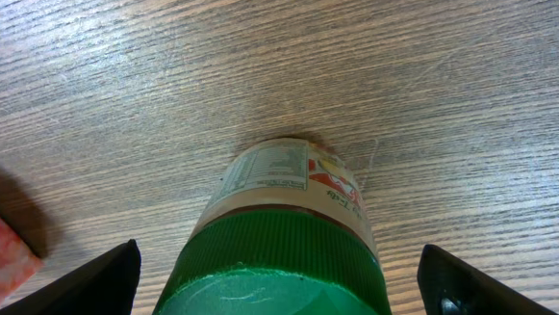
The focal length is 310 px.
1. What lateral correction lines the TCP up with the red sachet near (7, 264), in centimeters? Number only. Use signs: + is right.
-14.8
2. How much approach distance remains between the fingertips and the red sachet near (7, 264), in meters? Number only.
0.053
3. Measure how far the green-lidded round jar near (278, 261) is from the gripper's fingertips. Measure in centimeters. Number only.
2.5
